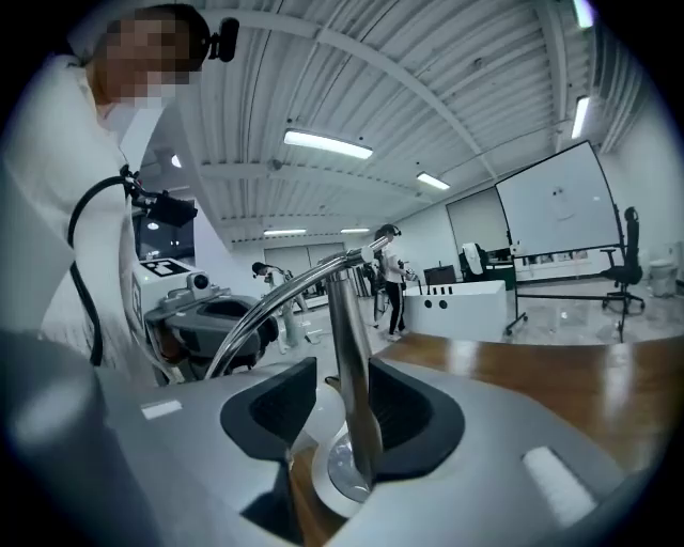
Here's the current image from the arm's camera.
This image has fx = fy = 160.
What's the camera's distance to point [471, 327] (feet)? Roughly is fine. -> 4 feet
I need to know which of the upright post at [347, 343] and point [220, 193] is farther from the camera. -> point [220, 193]
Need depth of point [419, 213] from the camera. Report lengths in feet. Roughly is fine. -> 14 feet
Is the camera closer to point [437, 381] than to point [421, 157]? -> yes
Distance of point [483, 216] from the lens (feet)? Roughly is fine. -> 10 feet
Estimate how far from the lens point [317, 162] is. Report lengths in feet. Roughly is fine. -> 7 feet
